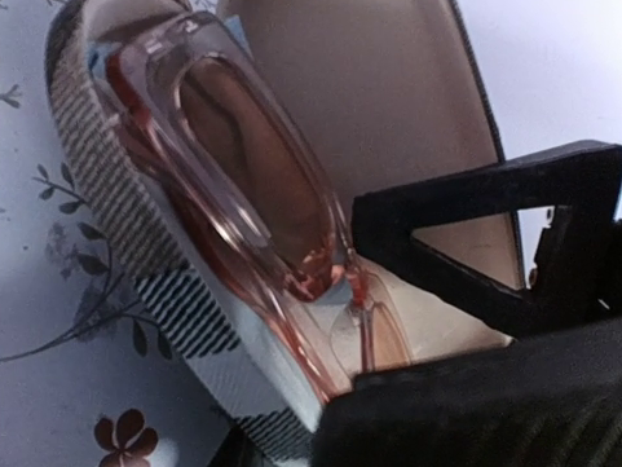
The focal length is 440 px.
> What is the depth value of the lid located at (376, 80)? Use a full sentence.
The distance from the camera to the lid located at (376, 80) is 4.2 inches.
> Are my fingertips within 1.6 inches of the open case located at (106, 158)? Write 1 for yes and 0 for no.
0
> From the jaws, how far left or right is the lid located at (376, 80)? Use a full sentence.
Seen from the wrist camera, the lid located at (376, 80) is offset from the fingertips by 0.7 inches to the right.
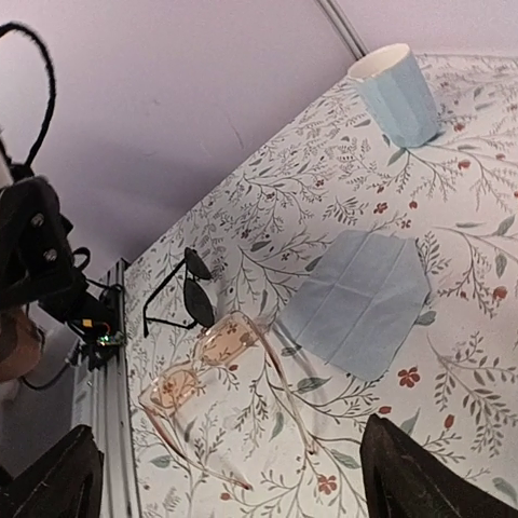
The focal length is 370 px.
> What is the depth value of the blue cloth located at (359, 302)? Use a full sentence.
The distance from the camera to the blue cloth located at (359, 302) is 12.2 inches.
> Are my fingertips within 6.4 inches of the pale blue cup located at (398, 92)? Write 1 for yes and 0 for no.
0
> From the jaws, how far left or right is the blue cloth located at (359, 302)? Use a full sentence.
Seen from the wrist camera, the blue cloth located at (359, 302) is offset from the fingertips by 4.6 inches to the right.
